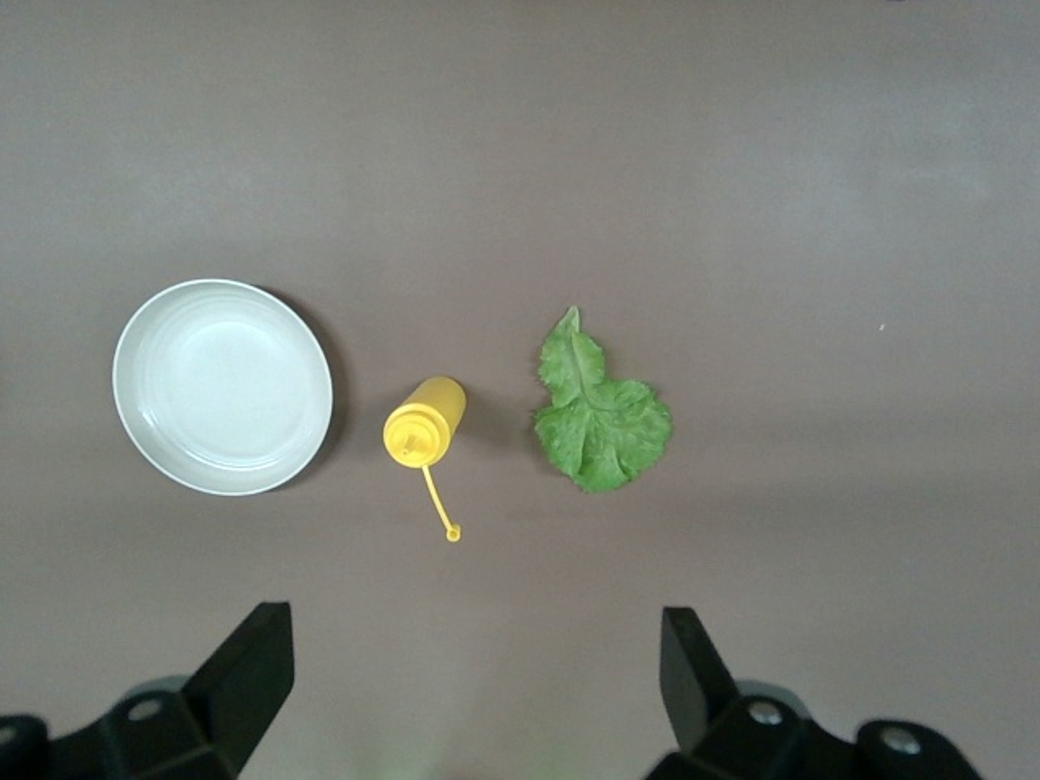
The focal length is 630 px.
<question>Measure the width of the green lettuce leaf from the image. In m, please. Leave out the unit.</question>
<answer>0.094</answer>
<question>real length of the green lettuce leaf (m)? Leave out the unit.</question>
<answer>0.143</answer>
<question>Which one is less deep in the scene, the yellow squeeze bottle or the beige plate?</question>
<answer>yellow squeeze bottle</answer>
